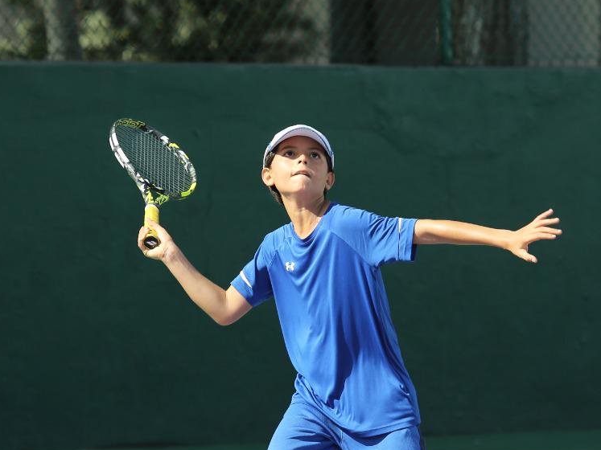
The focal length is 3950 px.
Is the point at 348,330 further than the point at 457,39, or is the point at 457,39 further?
the point at 457,39

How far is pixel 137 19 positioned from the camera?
2843cm

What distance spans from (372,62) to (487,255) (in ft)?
8.99

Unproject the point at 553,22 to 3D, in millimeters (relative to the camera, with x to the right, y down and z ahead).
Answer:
(1512, -1208, 23563)

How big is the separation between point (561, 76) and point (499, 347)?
1493 mm

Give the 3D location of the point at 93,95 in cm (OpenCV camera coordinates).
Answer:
(-100, -63, 1912)

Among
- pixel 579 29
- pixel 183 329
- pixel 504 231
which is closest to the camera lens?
pixel 504 231

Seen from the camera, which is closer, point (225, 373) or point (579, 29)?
point (225, 373)

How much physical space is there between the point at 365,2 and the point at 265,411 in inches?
156

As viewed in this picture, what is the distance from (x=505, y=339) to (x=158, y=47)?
12.7 ft

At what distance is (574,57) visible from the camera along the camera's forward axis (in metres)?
21.5

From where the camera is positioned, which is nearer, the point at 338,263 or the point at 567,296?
the point at 338,263

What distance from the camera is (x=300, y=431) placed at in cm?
1090

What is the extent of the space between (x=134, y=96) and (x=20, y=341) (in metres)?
1.35

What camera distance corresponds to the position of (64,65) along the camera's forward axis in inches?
749

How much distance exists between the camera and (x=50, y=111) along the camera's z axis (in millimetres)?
18956

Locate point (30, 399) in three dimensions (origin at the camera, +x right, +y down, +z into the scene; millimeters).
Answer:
(-1296, 839, 18977)

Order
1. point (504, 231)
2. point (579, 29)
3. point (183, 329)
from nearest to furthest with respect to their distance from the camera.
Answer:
point (504, 231) < point (183, 329) < point (579, 29)

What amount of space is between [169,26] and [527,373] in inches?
181

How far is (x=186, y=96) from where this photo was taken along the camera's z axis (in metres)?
19.5

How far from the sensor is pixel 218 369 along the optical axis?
19.7m

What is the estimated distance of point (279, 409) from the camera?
2001 centimetres

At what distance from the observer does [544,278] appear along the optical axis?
68.6 feet
